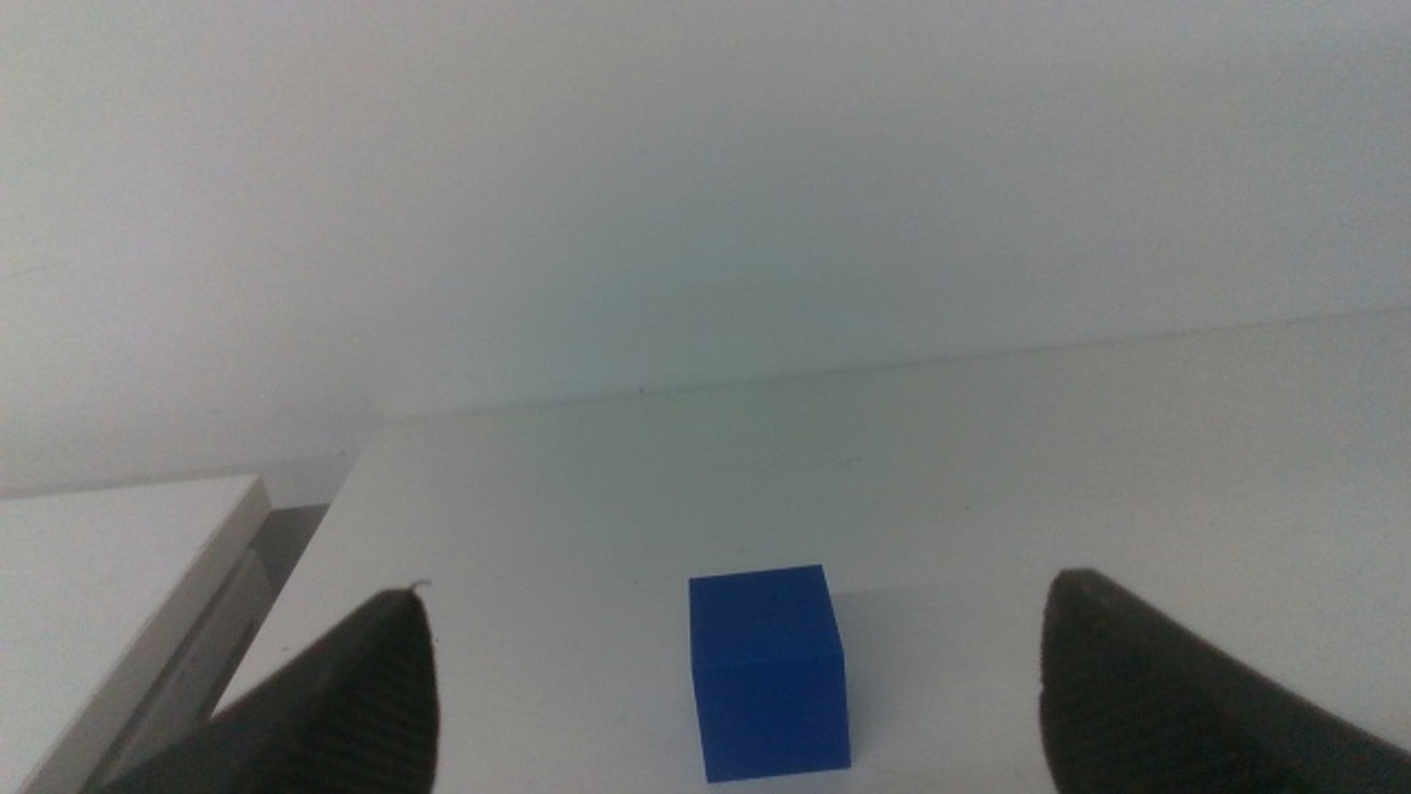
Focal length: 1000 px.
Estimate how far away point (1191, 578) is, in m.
0.416
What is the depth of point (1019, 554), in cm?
44.7
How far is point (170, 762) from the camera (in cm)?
8.0
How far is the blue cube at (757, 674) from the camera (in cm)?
31.8
